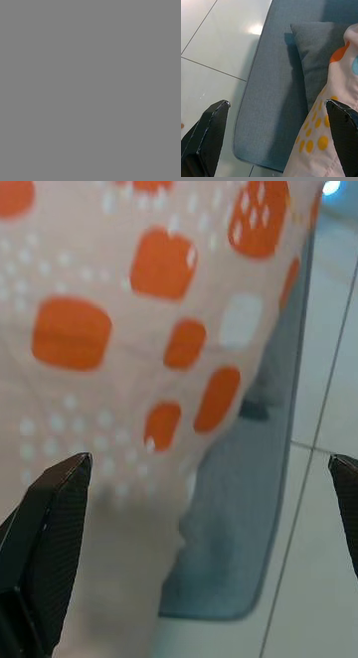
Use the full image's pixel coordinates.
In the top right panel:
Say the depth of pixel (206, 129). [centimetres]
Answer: About 7.5 centimetres from the camera.
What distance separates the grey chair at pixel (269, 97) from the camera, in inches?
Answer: 16.2 inches.
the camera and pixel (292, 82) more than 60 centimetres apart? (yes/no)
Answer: no
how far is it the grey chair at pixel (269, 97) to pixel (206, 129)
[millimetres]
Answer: 337 millimetres or so.
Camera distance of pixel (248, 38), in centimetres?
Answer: It's roughly 93.5 centimetres from the lens.
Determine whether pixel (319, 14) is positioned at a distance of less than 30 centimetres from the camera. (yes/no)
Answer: no
